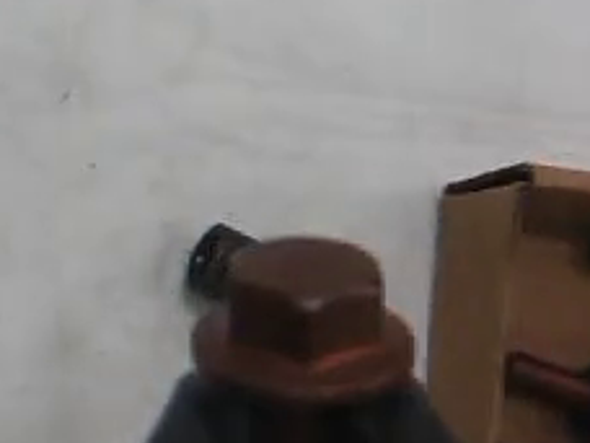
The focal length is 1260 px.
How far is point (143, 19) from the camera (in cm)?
31.0
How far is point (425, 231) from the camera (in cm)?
33.7
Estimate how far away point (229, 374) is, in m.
0.109
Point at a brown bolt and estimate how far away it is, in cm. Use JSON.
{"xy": [306, 332], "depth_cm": 10.7}
